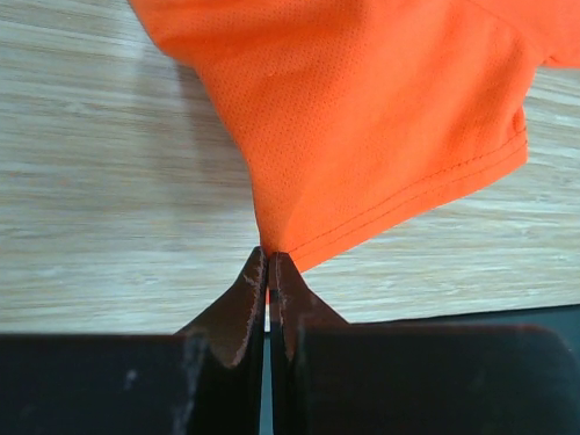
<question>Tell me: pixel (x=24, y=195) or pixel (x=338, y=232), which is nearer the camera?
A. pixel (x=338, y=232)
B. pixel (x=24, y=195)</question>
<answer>B. pixel (x=24, y=195)</answer>
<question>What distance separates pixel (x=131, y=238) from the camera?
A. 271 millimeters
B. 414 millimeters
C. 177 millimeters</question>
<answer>C. 177 millimeters</answer>
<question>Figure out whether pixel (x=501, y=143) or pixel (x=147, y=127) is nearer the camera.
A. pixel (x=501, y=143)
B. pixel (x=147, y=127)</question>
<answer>B. pixel (x=147, y=127)</answer>
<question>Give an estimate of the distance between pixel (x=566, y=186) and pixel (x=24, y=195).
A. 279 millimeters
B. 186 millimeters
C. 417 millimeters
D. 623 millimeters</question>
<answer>A. 279 millimeters</answer>
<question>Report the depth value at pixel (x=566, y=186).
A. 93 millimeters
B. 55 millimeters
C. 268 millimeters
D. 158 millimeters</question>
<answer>C. 268 millimeters</answer>
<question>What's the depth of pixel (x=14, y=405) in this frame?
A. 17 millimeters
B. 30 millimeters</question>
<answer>B. 30 millimeters</answer>
